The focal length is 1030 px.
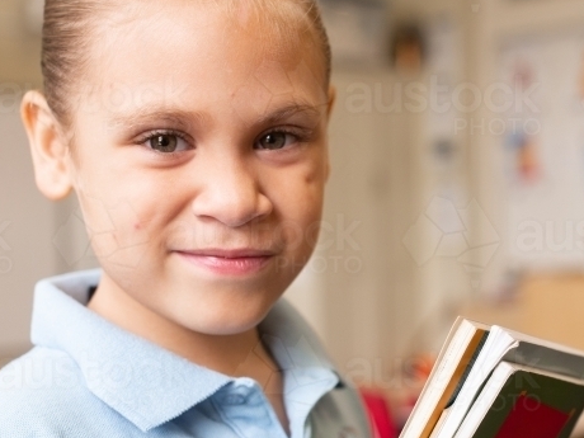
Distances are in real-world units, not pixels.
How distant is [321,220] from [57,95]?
20 centimetres

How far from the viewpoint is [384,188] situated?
637 cm

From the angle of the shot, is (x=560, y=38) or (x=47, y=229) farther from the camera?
(x=560, y=38)

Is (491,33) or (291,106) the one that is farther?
(491,33)

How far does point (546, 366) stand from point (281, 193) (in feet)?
0.68

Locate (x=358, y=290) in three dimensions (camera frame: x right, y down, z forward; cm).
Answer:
(40, 42, 615)

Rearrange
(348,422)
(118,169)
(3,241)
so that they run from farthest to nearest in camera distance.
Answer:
(3,241)
(348,422)
(118,169)

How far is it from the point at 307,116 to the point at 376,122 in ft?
18.9

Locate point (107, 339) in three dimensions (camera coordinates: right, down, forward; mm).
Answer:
(-124, 81, 703)

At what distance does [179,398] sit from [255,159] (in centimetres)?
17

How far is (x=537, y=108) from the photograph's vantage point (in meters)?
5.94

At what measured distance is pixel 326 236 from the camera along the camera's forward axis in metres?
1.39

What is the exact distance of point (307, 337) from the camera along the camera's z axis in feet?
2.75

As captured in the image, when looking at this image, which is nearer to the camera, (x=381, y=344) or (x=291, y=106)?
(x=291, y=106)

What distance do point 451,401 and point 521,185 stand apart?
18.3ft

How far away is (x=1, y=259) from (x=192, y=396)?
3857 mm

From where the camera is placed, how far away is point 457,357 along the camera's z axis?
1.99 ft

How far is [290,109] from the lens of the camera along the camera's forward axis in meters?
0.67

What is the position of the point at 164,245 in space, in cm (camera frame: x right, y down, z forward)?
(-8, 2, 67)

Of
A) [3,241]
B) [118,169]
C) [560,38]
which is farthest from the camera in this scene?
[560,38]

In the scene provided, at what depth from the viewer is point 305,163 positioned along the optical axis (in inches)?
27.0

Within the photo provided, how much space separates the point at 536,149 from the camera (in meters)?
5.96

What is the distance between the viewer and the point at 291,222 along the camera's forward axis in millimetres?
683
